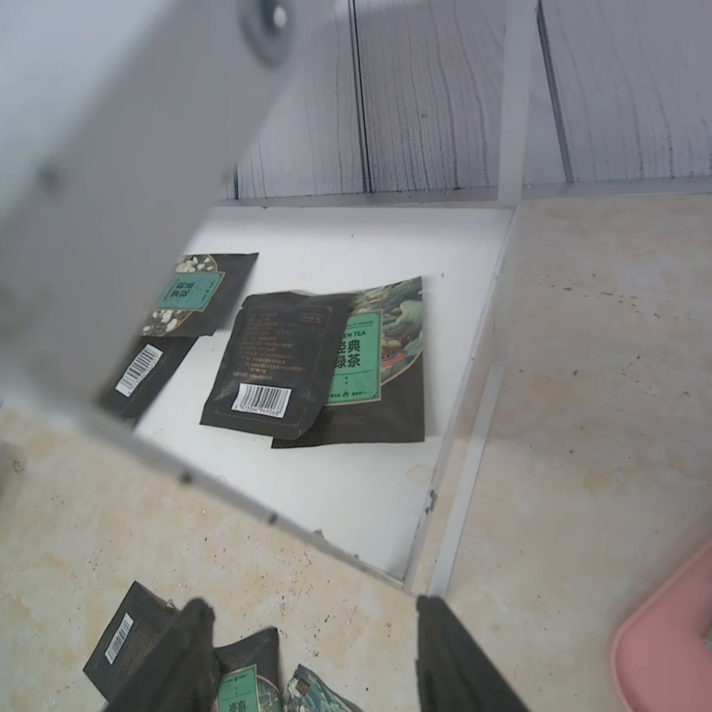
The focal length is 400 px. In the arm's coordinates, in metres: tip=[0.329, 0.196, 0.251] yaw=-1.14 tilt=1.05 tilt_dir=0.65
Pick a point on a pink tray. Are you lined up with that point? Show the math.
Pink tray: at (668, 616)
Going straight down, the gripper lands at: (435, 630)
Gap right in the picture ≈ 0.141 m
Gap up in the picture ≈ 0.007 m
Picture right, in the arm's axes = (cos(yaw), sin(yaw)) = (cos(-1.14), sin(-1.14)) = (0.418, -0.909)
Picture up, in the arm's axes = (-sin(yaw), cos(yaw)) = (0.909, 0.418)
Move = gap right × picture right + gap up × picture up = 0.141 × (0.418, -0.909) + 0.007 × (0.909, 0.418) = (0.065, -0.125) m
Target = tip + move = (0.329, 0.196) + (0.065, -0.125) = (0.394, 0.071) m
Distance to move = √(0.065² + (-0.125)²) = 0.141 m
Lined up (within 0.02 m)? 0.141 ≥ 0.02, so no
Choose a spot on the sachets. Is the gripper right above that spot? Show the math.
Sachets: at (279, 363)
Going straight down, the gripper lands at: (435, 630)
Gap right in the picture ≈ -0.050 m
Gap up in the picture ≈ 0.119 m
Picture right, in the arm's axes = (cos(yaw), sin(yaw)) = (cos(-1.14), sin(-1.14)) = (0.418, -0.909)
Picture up, in the arm's axes = (-sin(yaw), cos(yaw)) = (0.909, 0.418)
Move = gap right × picture right + gap up × picture up = -0.050 × (0.418, -0.909) + 0.119 × (0.909, 0.418) = (0.087, 0.095) m
Target = tip + move = (0.329, 0.196) + (0.087, 0.095) = (0.416, 0.291) m
Distance to move = √(0.087² + 0.095²) = 0.129 m
Lined up (within 0.02 m)? 0.129 ≥ 0.02, so no
